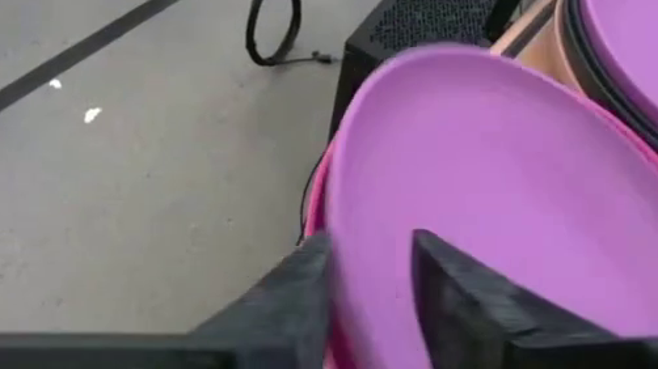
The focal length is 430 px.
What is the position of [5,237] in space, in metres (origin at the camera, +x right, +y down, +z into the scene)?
(-0.898, 0.148, 1.184)

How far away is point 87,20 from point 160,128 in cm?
54.9

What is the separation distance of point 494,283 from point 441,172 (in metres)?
0.095

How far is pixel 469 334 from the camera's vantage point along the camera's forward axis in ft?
0.227

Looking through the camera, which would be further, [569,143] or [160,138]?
[160,138]

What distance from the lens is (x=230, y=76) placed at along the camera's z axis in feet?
4.814

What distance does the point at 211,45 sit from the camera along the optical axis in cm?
151.6

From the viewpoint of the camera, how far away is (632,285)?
0.578 ft

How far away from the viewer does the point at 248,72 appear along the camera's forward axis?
1.483 m

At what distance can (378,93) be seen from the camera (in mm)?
151

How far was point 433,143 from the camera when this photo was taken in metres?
0.168

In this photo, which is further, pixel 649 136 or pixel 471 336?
pixel 649 136

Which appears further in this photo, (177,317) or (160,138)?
(160,138)

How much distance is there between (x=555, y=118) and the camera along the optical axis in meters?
0.194

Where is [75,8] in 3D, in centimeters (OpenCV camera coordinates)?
(-91.8, -63.8, 153.3)

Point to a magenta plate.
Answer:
[313, 210]

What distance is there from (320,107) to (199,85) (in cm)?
41.4

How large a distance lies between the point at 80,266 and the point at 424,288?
1.295 meters
